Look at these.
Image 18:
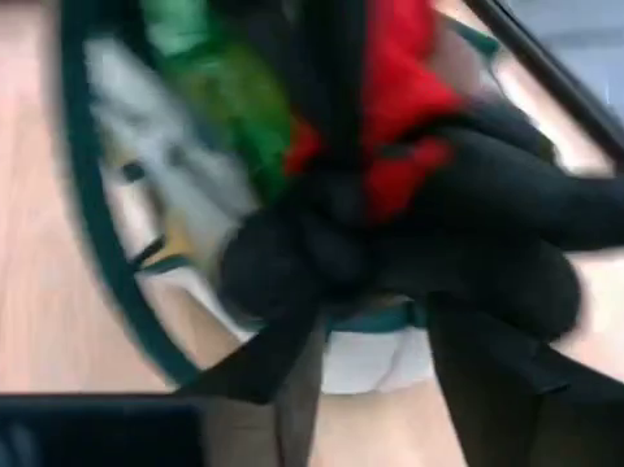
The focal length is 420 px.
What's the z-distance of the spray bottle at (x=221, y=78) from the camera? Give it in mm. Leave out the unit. 137
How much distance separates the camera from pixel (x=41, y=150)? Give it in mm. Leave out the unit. 290
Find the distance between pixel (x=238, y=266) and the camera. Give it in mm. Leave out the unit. 126
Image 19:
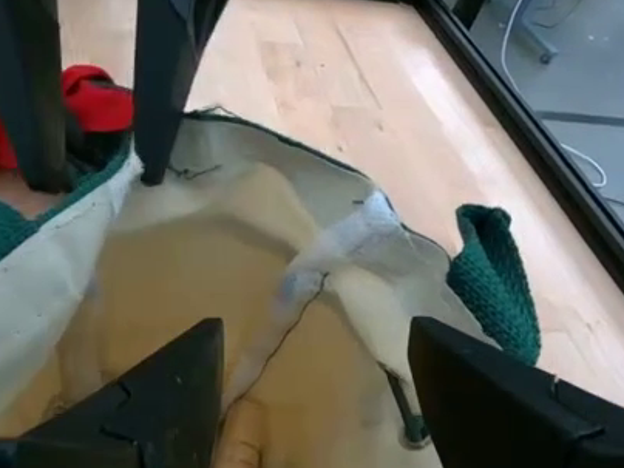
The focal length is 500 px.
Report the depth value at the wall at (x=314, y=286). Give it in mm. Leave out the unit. 147
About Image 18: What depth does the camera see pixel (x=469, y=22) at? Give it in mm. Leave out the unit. 442
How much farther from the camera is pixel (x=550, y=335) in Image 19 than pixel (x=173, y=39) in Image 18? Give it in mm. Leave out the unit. 170
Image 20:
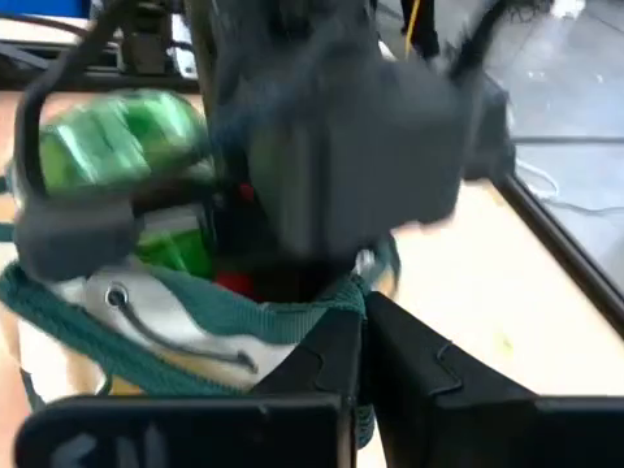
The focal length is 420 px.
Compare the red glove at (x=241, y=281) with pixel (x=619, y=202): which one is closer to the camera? red glove at (x=241, y=281)
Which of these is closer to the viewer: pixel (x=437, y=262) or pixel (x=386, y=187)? pixel (x=386, y=187)
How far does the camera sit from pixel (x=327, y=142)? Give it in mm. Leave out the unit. 95
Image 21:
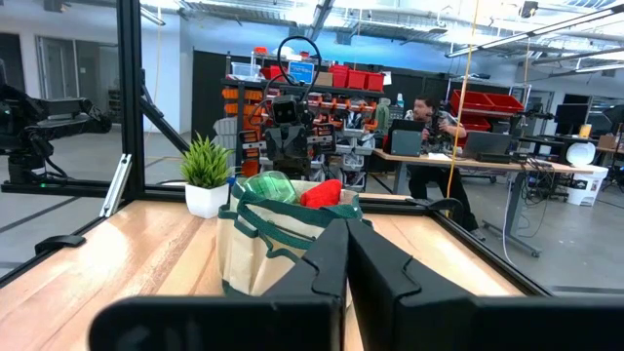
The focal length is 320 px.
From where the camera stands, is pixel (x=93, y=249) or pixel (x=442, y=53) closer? pixel (x=93, y=249)
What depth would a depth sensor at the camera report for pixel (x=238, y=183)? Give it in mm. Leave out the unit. 396
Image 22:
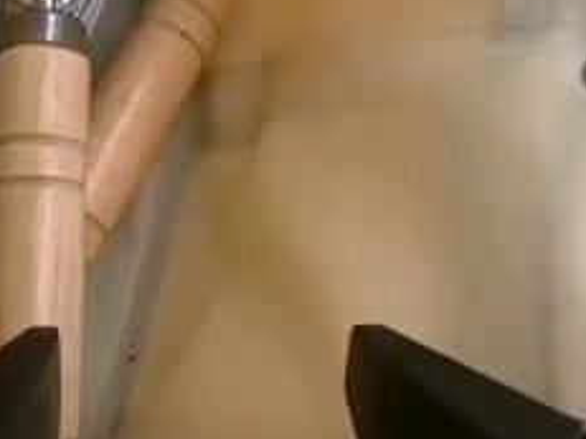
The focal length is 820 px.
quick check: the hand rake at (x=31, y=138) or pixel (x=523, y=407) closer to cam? pixel (x=523, y=407)
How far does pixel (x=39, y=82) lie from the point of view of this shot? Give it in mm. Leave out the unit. 114
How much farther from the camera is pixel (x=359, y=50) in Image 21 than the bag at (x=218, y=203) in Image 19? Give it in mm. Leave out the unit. 5064
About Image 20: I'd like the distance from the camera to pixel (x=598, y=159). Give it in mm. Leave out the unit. 2471
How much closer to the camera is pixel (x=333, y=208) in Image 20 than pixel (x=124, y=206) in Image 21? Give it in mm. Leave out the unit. 580
